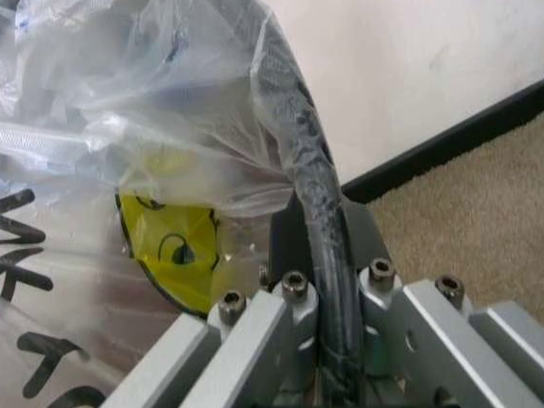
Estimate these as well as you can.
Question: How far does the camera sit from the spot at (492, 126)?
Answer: about 50.3cm

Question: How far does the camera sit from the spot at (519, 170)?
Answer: about 47.1cm

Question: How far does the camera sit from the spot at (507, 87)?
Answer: about 47.6cm

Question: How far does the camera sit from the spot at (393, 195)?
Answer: about 54.2cm

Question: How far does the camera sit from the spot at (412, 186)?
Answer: about 53.6cm

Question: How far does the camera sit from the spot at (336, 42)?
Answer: about 41.9cm

